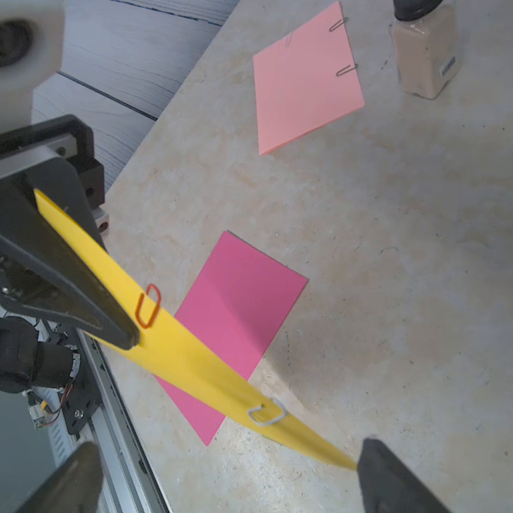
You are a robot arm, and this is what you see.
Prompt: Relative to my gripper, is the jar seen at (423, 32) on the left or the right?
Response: Right.

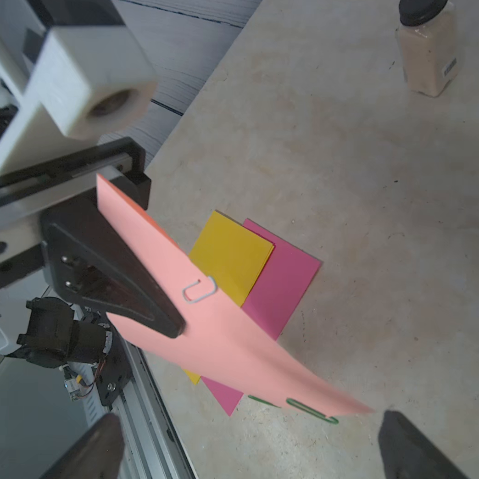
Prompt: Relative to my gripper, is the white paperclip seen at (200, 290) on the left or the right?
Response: Left.

